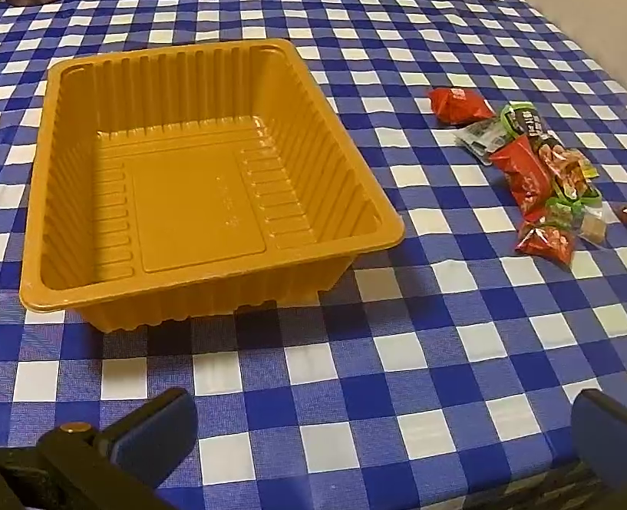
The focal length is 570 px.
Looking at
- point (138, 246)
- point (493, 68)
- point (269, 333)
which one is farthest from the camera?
point (493, 68)

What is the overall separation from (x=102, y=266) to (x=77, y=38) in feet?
1.237

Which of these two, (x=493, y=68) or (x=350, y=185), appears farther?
(x=493, y=68)

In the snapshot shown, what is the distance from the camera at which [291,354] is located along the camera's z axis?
33.6 cm

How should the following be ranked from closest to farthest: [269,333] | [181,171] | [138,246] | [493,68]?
[269,333] < [138,246] < [181,171] < [493,68]

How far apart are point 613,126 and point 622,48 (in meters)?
0.158

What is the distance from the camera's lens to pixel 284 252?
31.4 centimetres

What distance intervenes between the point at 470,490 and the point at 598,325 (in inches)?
6.41

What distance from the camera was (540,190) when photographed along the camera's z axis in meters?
0.438

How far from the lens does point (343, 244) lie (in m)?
0.317

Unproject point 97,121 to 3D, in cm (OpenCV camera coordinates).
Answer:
(-19.2, -11.5, 47.0)

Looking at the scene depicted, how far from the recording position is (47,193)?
0.326m

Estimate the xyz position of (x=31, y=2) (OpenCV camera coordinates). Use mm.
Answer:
(-399, -341, 666)

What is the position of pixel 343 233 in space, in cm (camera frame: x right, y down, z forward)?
(1.9, -1.4, 37.5)

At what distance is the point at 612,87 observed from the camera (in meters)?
0.632

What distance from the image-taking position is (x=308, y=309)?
1.188 feet

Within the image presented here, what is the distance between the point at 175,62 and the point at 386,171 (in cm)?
20.6

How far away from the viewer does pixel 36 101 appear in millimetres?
507

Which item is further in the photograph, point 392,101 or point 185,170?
point 392,101

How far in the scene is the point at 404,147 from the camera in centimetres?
49.4

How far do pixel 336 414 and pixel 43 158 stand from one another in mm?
249

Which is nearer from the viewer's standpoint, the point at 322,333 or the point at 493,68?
the point at 322,333

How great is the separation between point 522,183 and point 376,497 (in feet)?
0.919
